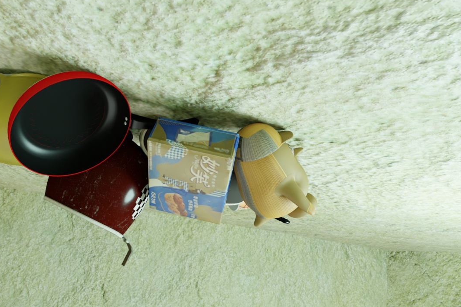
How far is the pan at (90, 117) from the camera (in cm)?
73.0
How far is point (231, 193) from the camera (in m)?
0.861
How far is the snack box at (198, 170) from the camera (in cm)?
77.3
